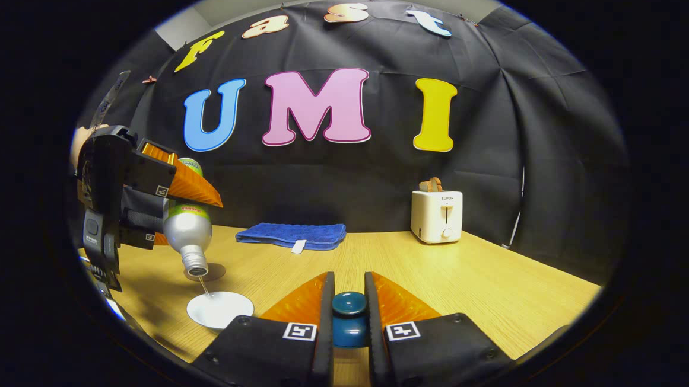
[request] Determine whether the folded blue towel at (290, 234) is positioned at a distance of less than 10in from the camera. Reply YES or NO.
[reply] NO
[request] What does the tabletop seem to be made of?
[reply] Light-coloured wood
[request] What is the distance between the camera and the wooden table at (471, 276) in inches? No need to be exact. Reply in plain English.
[reply] Maybe 11in.
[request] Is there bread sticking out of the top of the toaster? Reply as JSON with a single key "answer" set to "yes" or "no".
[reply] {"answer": "yes"}
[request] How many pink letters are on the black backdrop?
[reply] One
[request] How far is the spot at (349, 317) to the spot at pixel (245, 219) in inches? No need to be exact. Reply in plain English.
[reply] Just about 29in.
[request] Estimate, in the real 3D scene, the distance from the wooden table at (471, 276) to the folded blue towel at (290, 234). Give it in inches. No need to be exact. Reply in plain English.
[reply] 21in or so.
